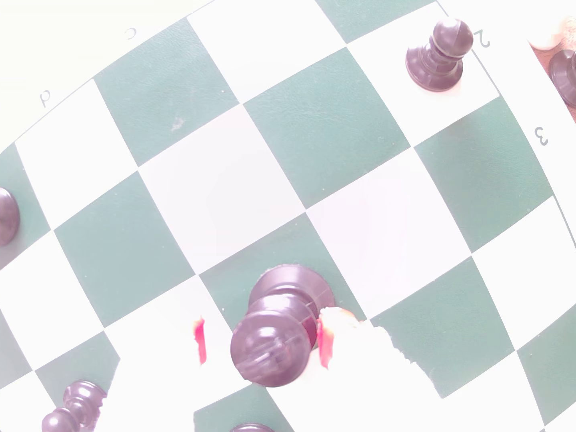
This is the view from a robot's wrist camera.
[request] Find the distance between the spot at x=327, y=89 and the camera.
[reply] 14.4 cm
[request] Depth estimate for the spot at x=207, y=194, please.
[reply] 14.6 cm
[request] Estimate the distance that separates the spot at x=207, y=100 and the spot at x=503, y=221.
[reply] 9.9 cm
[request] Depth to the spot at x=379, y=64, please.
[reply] 14.4 cm
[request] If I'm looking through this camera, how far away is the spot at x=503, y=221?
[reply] 14.1 cm
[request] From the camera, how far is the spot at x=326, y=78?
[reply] 14.4 cm
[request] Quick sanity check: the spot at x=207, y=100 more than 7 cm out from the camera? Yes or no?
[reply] yes
